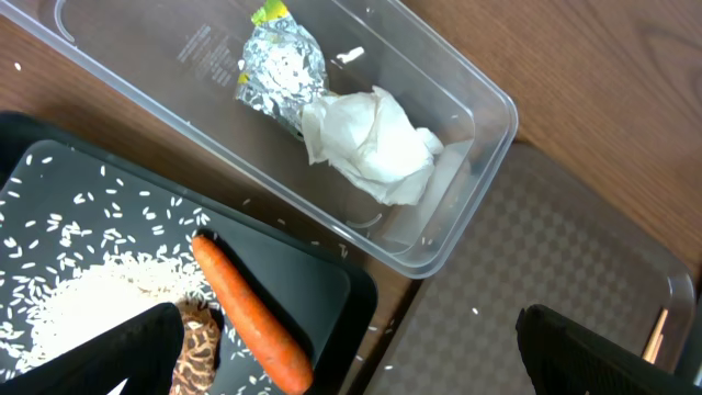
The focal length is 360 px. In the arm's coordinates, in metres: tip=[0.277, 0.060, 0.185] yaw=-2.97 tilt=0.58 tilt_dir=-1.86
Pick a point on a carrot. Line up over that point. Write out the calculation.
Carrot: pixel (281, 357)
Where the gripper would land: (282, 252)
Gap right in the picture ≈ -0.002 m
Gap up in the picture ≈ -0.072 m
Picture right, in the arm's axes = (cos(yaw), sin(yaw)) = (cos(-2.97), sin(-2.97)) = (-0.985, -0.171)
Picture up, in the arm's axes = (-sin(yaw), cos(yaw)) = (0.171, -0.985)
Move = gap right × picture right + gap up × picture up = -0.002 × (-0.985, -0.171) + (-0.072) × (0.171, -0.985) = (-0.010, 0.071) m
Target = tip + move = (0.277, 0.060) + (-0.010, 0.071) = (0.267, 0.131) m
Length of the move = √((-0.010)² + 0.071²) = 0.072 m
Lined up before the move (within 0.02 m)? 0.072 ≥ 0.02, so no
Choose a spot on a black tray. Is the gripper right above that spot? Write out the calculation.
Black tray: pixel (301, 278)
Where the gripper would land: (282, 252)
Gap right in the picture ≈ 0.015 m
Gap up in the picture ≈ -0.021 m
Picture right, in the arm's axes = (cos(yaw), sin(yaw)) = (cos(-2.97), sin(-2.97)) = (-0.985, -0.171)
Picture up, in the arm's axes = (-sin(yaw), cos(yaw)) = (0.171, -0.985)
Move = gap right × picture right + gap up × picture up = 0.015 × (-0.985, -0.171) + (-0.021) × (0.171, -0.985) = (-0.018, 0.018) m
Target = tip + move = (0.277, 0.060) + (-0.018, 0.018) = (0.259, 0.078) m
Length of the move = √((-0.018)² + 0.018²) = 0.025 m
Lined up (within 0.02 m)? 0.025 ≥ 0.02, so no
